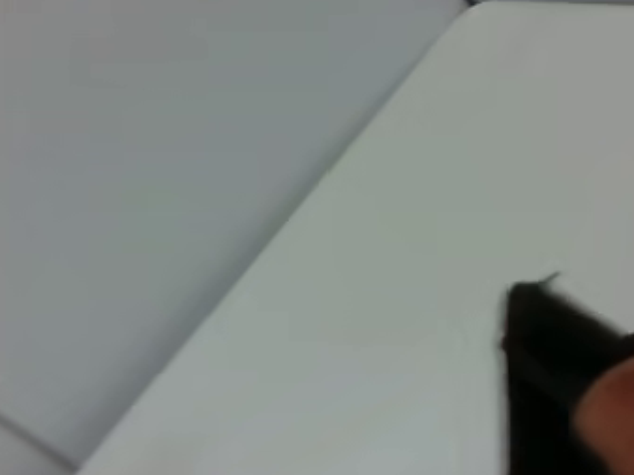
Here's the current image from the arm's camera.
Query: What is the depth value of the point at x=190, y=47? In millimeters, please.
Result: About 724mm from the camera.
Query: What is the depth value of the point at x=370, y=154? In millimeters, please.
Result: About 729mm from the camera.
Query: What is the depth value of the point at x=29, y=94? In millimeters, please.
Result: About 689mm from the camera.
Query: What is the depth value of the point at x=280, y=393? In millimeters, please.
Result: About 619mm from the camera.
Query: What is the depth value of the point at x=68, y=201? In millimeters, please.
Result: About 713mm from the camera.
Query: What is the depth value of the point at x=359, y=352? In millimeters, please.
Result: About 593mm from the camera.
